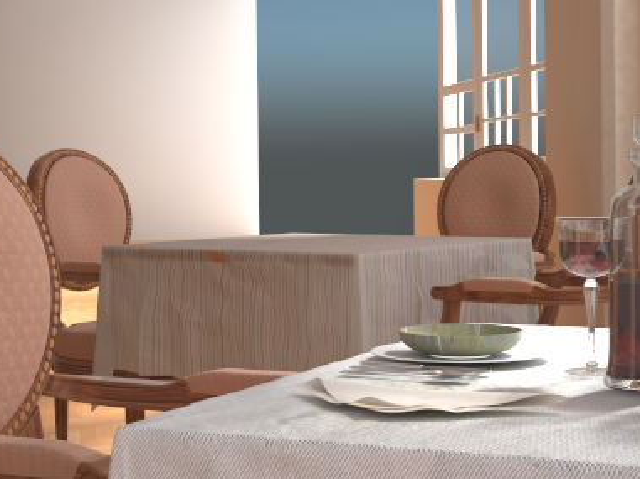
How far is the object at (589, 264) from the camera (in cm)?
129.7
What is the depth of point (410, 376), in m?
1.290
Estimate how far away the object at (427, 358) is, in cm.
142.2
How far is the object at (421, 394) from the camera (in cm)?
113.0
